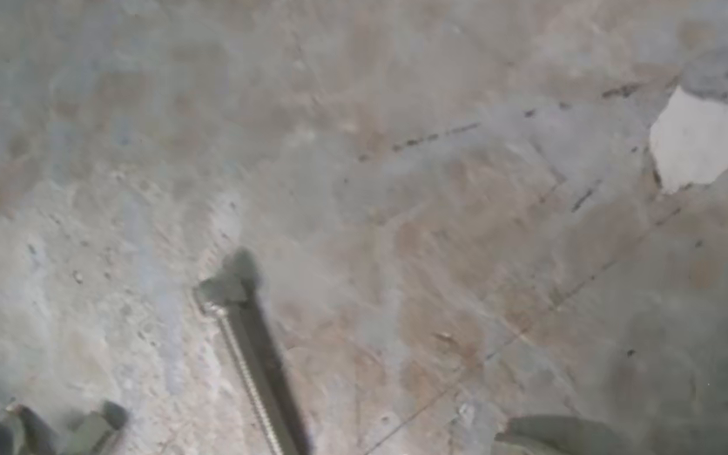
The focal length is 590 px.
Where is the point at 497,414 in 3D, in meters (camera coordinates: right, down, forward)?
(0.023, 0.031, 0.099)

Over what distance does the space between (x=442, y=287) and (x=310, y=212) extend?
2.9 centimetres

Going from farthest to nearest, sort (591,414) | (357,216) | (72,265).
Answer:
(72,265), (357,216), (591,414)

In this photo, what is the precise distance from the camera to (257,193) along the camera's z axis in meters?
0.124

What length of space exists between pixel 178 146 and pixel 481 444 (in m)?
0.080

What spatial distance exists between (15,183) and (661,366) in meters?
0.134

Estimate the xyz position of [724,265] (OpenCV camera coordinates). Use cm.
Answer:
(5.9, 0.5, 8.6)

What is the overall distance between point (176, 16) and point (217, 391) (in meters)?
0.068

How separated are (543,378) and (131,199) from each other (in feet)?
0.289

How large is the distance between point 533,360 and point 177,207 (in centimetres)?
7.5

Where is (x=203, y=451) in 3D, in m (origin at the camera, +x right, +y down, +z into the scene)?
(-0.030, 0.042, 0.123)

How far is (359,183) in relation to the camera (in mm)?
115

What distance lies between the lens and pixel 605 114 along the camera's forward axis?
0.097 m

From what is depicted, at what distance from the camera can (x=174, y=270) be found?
130 mm

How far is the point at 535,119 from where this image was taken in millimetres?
102

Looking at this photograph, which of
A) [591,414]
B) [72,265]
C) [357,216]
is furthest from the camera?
[72,265]

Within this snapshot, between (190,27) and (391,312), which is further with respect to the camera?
(190,27)

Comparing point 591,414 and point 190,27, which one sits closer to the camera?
point 591,414

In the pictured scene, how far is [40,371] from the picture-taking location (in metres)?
0.140

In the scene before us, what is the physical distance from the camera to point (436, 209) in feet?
0.355

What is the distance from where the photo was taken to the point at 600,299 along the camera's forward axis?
0.308 feet

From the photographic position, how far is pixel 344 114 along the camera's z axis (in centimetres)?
11.8
